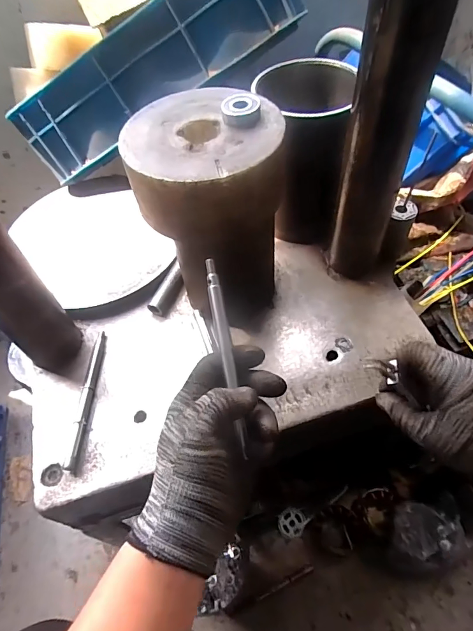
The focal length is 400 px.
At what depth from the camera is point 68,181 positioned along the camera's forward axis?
0.625 meters

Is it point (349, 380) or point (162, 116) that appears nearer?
point (162, 116)

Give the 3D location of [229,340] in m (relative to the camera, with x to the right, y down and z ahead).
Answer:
(-0.006, 0.020, 0.331)

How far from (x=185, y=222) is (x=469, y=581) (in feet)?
2.536

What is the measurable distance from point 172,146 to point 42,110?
1.112 ft

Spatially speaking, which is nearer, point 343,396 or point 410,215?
point 343,396

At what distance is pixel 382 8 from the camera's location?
30.0cm

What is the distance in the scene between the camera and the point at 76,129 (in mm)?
583

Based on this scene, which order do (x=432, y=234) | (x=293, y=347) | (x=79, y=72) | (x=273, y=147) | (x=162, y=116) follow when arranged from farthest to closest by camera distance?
(x=432, y=234), (x=79, y=72), (x=293, y=347), (x=162, y=116), (x=273, y=147)

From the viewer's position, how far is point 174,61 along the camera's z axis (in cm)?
55.2

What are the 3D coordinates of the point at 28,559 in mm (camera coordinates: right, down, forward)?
(-390, 458, 754)

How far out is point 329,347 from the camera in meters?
0.471

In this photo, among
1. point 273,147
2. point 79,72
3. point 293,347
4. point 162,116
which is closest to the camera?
point 273,147

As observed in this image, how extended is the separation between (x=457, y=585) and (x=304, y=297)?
59.2 centimetres

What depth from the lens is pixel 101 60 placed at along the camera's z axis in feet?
1.778

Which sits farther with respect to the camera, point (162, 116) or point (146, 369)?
point (146, 369)

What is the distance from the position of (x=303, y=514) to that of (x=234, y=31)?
2.631 ft

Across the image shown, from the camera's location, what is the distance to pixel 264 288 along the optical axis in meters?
0.476

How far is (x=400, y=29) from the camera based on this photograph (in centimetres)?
30.5

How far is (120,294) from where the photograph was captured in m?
0.513

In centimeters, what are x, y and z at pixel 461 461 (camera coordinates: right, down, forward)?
(18.9, 12.2, 33.7)

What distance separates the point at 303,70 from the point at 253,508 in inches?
28.48

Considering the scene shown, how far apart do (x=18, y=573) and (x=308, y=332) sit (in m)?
0.721
